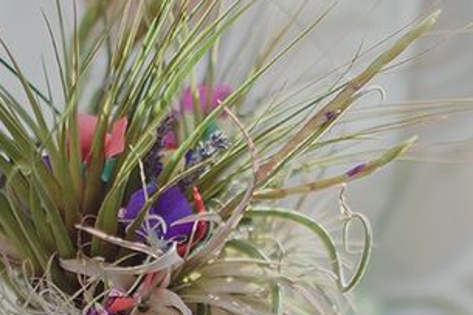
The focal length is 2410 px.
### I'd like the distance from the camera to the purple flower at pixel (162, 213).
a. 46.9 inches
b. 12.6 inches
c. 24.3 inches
a.

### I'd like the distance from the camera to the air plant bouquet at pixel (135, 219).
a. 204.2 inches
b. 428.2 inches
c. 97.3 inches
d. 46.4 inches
d.

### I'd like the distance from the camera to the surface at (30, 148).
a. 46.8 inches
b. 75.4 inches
a.

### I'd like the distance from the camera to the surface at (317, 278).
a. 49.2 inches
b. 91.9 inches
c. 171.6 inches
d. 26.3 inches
a.

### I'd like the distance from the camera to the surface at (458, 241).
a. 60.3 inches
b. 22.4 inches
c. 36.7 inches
a.

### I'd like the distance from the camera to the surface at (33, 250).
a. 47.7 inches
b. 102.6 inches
a.

